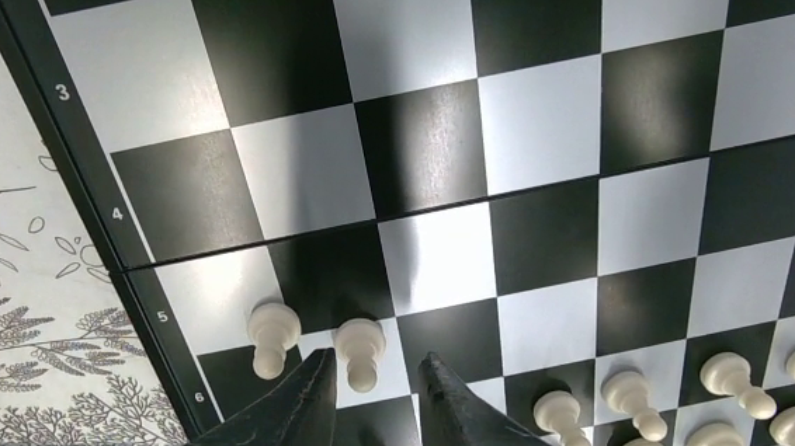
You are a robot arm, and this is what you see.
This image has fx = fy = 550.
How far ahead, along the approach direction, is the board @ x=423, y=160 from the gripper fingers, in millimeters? 39 millimeters from the fingertips.
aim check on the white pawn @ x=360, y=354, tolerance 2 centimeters yes
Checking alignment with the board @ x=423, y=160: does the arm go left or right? Right, judging by the image.
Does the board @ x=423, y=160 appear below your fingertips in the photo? No.
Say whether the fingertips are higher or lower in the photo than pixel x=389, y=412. The fingertips are higher in the photo.
